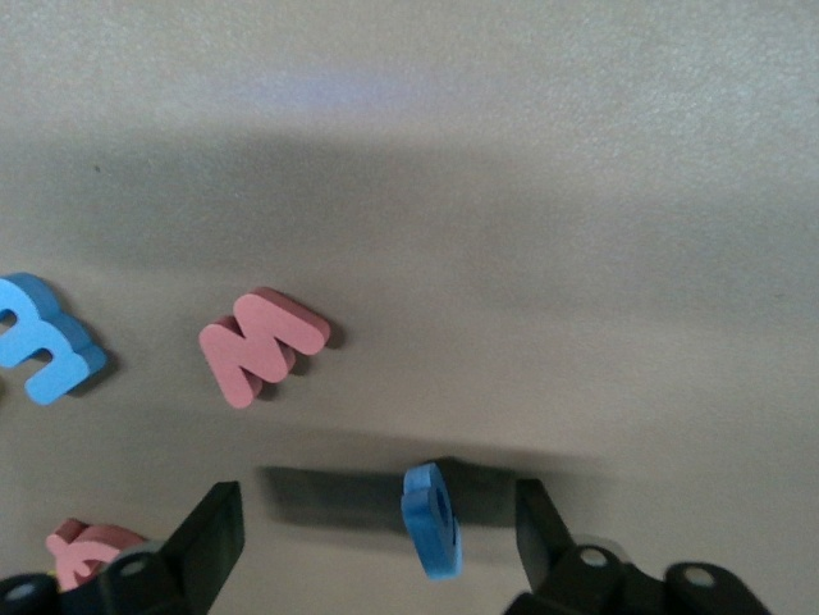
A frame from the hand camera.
the on-edge blue letter at pixel column 433, row 520 lateral position vs fingertips: 1.6 cm right
